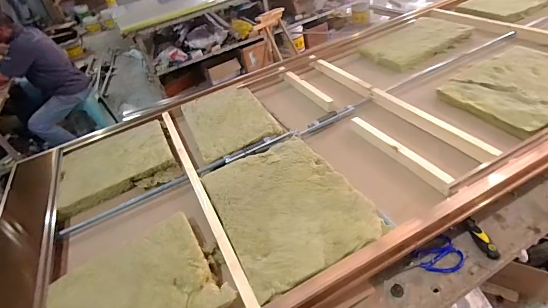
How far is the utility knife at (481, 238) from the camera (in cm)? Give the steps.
Edge pixels: (466, 220), (498, 259)
True size across the view ≈ 11.9 cm
Size in the image = √((498 - 466)² + (259 - 220)²) = 50 px
Focal length ≈ 320 px
Distance = focal length · true size / size in the image = 320 · 11.9 / 50 = 76.2 cm
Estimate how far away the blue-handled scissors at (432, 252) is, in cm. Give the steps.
Edge pixels: (405, 270), (459, 249)
True size across the view ≈ 13.4 cm
Size in the image = √((459 - 405)² + (270 - 249)²) = 58 px
Distance = focal length · true size / size in the image = 320 · 13.4 / 58 = 73.9 cm
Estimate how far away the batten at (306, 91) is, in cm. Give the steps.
Edge pixels: (285, 72), (334, 108)
True size across the view ≈ 24.3 cm
Size in the image = √((334 - 285)² + (108 - 72)²) = 61 px
Distance = focal length · true size / size in the image = 320 · 24.3 / 61 = 127.5 cm
